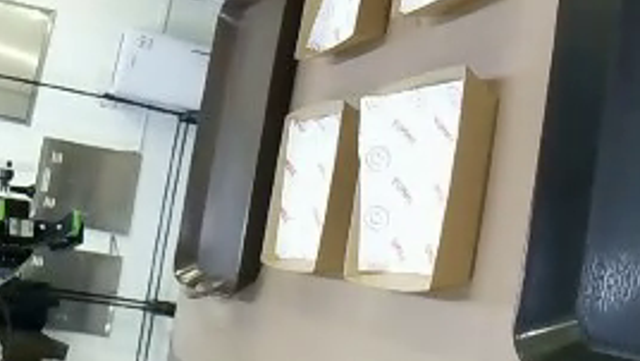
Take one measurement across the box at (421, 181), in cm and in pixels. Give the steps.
Real span: about 14.9 cm
Opposite edges: (411, 289), (431, 75)
Span in pixels = sqrt((431 - 411)^2 + (289 - 75)^2) = 215 px
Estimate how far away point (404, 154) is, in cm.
59.7
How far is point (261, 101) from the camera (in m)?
0.938
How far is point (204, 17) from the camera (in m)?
4.165
